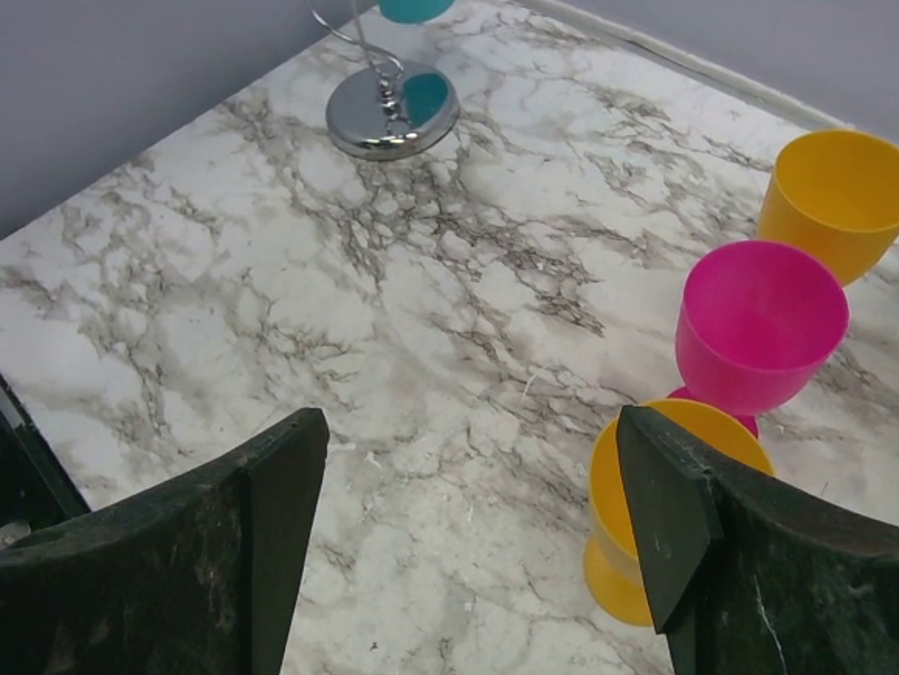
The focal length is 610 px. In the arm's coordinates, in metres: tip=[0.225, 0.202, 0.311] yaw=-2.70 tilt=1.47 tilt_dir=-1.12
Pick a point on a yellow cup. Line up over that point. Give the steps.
Yellow cup: at (845, 188)
Spot straight below the gripper: (525, 622)
Offset right in the picture ≈ 0.220 m
Offset up in the picture ≈ 0.226 m
Picture right, in the arm's axes = (cos(yaw), sin(yaw)) = (cos(-2.70), sin(-2.70)) = (-0.904, -0.427)
Picture up, in the arm's axes = (-sin(yaw), cos(yaw)) = (0.427, -0.904)
Move = offset right · picture right + offset up · picture up = 0.220 · (-0.904, -0.427) + 0.226 · (0.427, -0.904) = (-0.102, -0.298) m
New position = tip + move = (0.225, 0.202) + (-0.102, -0.298) = (0.123, -0.096) m
Length of the move = √((-0.102)² + (-0.298)²) = 0.315 m
Lined up before moving (within 0.02 m)? 0.315 ≥ 0.02, so no
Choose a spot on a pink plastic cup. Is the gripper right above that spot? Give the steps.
Pink plastic cup: at (763, 317)
Spot straight below the gripper: (525, 622)
Offset right in the picture ≈ 0.154 m
Offset up in the picture ≈ 0.146 m
Picture right, in the arm's axes = (cos(yaw), sin(yaw)) = (cos(-2.70), sin(-2.70)) = (-0.904, -0.427)
Picture up, in the arm's axes = (-sin(yaw), cos(yaw)) = (0.427, -0.904)
Move = offset right · picture right + offset up · picture up = 0.154 · (-0.904, -0.427) + 0.146 · (0.427, -0.904) = (-0.077, -0.198) m
New position = tip + move = (0.225, 0.202) + (-0.077, -0.198) = (0.148, 0.004) m
Length of the move = √((-0.077)² + (-0.198)²) = 0.212 m
Lined up (within 0.02 m)? 0.212 ≥ 0.02, so no
